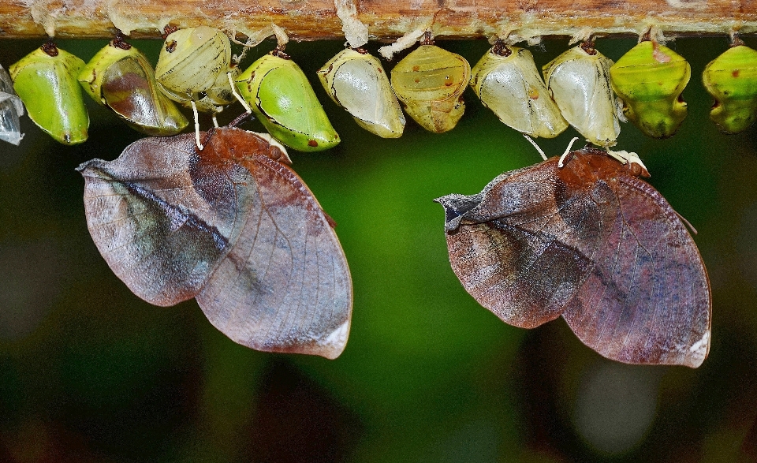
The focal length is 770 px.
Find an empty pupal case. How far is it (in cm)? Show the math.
Location: (516, 91)
Edges: (484, 55), (556, 136)
Size in pixels = sqrt((556 - 484)^2 + (136 - 55)^2) = 108 px
Actual size: about 2.2 cm
Distance from the camera = focal length * actual size / size in pixels = 770 * 2.2 / 108 = 15.7 cm
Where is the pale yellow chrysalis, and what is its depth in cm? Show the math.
Location: (585, 93)
Edges: (567, 51), (607, 146)
Size in pixels = sqrt((607 - 567)^2 + (146 - 51)^2) = 103 px
Actual size: about 2.1 cm
Distance from the camera = focal length * actual size / size in pixels = 770 * 2.1 / 103 = 15.7 cm
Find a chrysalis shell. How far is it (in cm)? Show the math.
Location: (131, 90)
Edges: (94, 56), (177, 132)
Size in pixels = sqrt((177 - 94)^2 + (132 - 56)^2) = 113 px
Actual size: about 2.3 cm
Distance from the camera = focal length * actual size / size in pixels = 770 * 2.3 / 113 = 15.7 cm
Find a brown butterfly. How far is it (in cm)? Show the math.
Location: (225, 238)
Edges: (92, 160), (350, 314)
Size in pixels = sqrt((350 - 92)^2 + (314 - 160)^2) = 300 px
Actual size: about 6.1 cm
Distance from the camera = focal length * actual size / size in pixels = 770 * 6.1 / 300 = 15.7 cm
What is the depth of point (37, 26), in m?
0.157
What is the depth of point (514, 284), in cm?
16.4
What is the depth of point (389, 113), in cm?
15.6
